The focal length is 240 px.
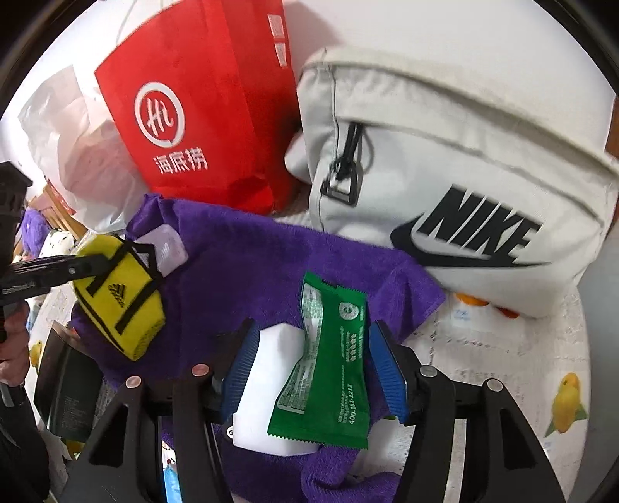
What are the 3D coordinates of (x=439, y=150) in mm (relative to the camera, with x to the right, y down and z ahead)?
(81, -73, 127)

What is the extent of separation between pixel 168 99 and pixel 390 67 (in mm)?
205

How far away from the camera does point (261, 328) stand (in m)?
0.19

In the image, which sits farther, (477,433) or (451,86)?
(451,86)

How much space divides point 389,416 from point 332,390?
2.47 inches

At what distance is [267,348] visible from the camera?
13.6 cm

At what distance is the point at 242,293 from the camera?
0.21 meters

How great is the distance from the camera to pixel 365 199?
0.17 meters

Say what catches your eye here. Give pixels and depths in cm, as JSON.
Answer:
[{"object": "green sachet", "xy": [329, 368], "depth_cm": 12.6}, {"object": "white sponge block", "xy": [263, 383], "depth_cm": 12.3}]

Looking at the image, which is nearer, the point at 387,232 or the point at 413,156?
the point at 413,156

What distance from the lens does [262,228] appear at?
22.3 centimetres

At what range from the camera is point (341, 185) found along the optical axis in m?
0.18

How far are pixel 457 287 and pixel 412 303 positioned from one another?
5.1 cm

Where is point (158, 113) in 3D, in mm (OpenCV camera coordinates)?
(-166, -160, 176)

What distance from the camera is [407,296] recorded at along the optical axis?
160mm

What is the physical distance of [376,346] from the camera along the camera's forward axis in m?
0.10

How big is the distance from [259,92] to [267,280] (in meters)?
0.18

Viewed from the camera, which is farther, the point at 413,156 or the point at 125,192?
the point at 125,192
